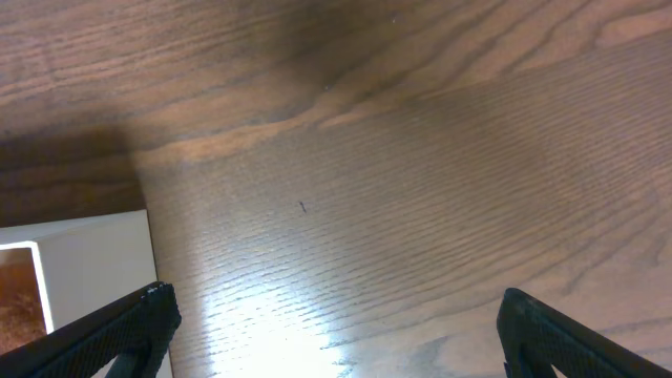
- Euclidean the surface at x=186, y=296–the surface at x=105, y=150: 12.0 cm
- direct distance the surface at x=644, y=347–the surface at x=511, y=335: 29.0 cm
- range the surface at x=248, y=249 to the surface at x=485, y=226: 18.1 cm
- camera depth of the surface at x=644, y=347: 27.3 cm
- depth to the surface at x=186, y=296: 24.9 cm
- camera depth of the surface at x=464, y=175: 25.8 cm
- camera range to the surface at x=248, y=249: 25.1 cm
